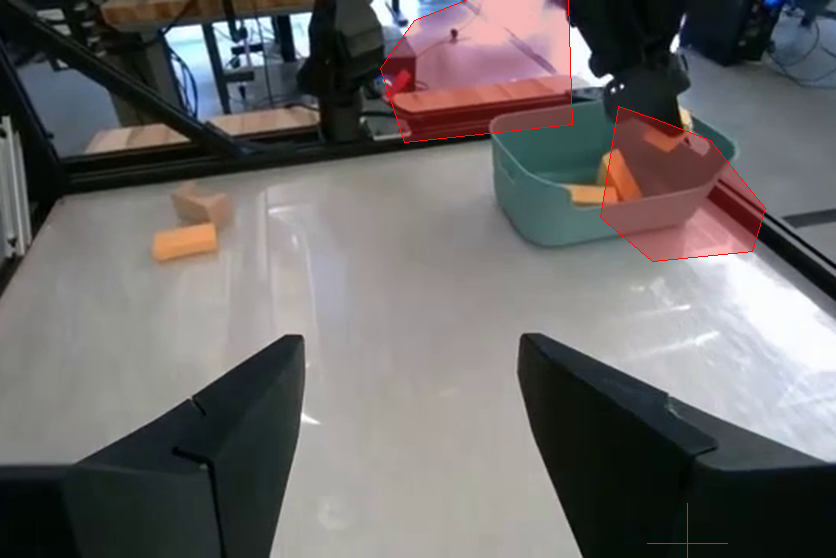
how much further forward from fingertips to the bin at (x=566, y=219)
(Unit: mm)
339 mm along the approach axis.

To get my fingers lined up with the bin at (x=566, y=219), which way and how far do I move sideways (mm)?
Best guess: 158 mm to the right.

